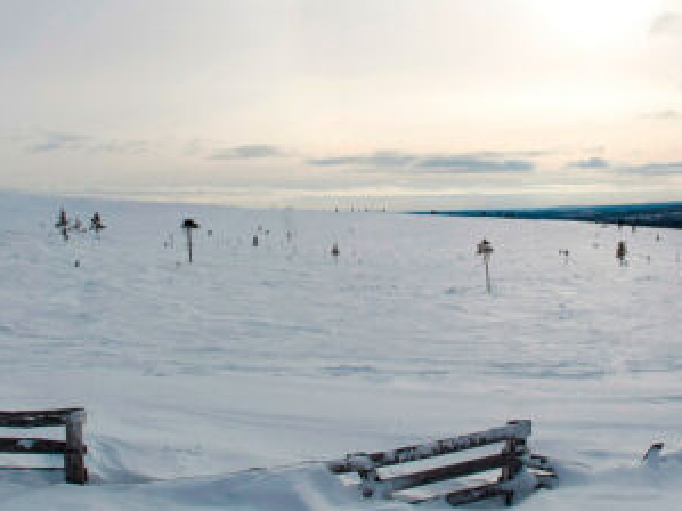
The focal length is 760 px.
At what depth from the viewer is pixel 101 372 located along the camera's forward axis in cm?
1753

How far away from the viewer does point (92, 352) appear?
771 inches

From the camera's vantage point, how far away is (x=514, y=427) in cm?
886

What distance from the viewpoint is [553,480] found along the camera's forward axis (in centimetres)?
958

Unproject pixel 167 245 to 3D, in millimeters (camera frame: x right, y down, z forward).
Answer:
(-9063, -761, 40627)

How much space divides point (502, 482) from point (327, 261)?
29.6 meters

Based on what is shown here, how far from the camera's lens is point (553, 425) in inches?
563

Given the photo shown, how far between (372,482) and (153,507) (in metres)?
2.26

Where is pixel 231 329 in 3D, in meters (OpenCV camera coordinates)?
(-3.13, 2.01, 22.60)

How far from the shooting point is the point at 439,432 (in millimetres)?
13759

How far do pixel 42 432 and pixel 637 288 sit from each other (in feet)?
88.3

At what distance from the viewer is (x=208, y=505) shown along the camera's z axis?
27.2 ft

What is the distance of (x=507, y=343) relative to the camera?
21.7 metres

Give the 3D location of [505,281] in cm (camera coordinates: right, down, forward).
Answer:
(743, 101, 3427)

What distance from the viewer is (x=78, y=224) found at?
1850 inches
